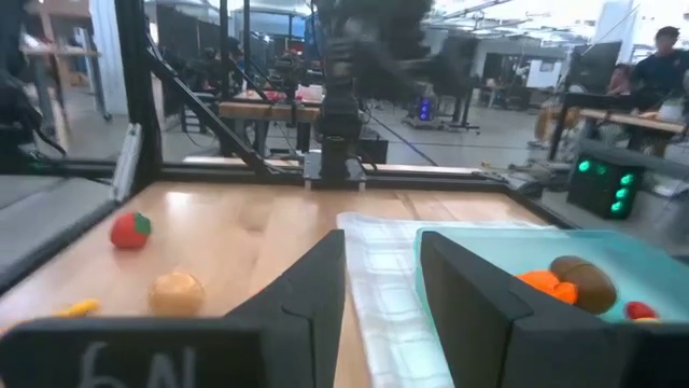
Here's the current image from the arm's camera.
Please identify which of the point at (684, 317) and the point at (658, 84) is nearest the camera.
The point at (684, 317) sits closer.
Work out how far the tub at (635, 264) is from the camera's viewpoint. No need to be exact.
It's about 384mm away.
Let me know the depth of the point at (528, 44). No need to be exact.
Somewhere near 4660mm.
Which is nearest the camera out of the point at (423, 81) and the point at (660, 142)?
That would be the point at (423, 81).
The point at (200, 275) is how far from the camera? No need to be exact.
Depth: 392mm.
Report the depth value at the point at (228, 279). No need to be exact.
Maybe 389mm.
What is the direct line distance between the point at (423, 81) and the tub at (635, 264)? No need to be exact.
roughly 314mm
